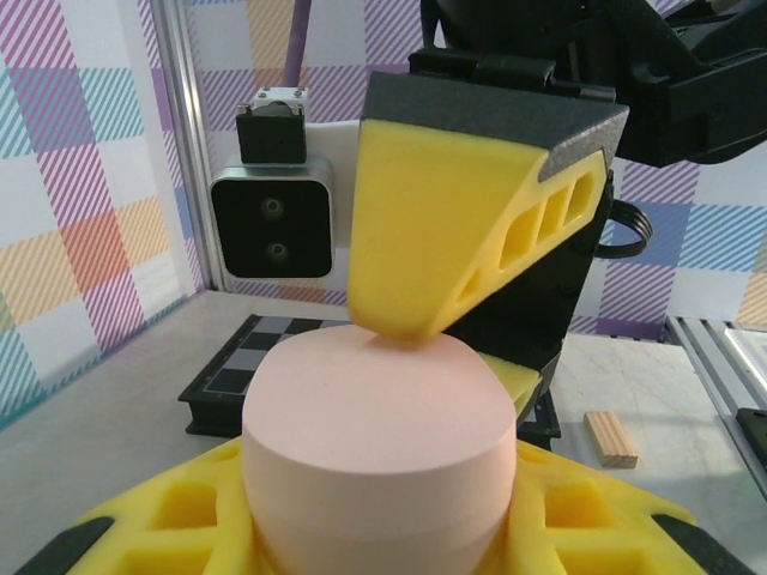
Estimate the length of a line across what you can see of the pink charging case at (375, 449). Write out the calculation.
Physical span ~ 3.5 cm
Opposite edges: (243, 449), (515, 449)
Span in pixels = 515 - 243 = 272 px
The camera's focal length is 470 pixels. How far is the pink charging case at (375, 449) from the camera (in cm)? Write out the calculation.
Distance from the camera = focal length * physical span / span in pixels = 470 * 3.5 / 272 = 6.0 cm
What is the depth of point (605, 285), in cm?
67.8
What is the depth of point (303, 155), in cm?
15.8
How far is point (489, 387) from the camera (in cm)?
6.9
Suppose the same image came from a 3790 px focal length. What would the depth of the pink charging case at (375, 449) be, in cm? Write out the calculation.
Distance from the camera = focal length * physical span / span in pixels = 3790 * 3.5 / 272 = 48.8 cm
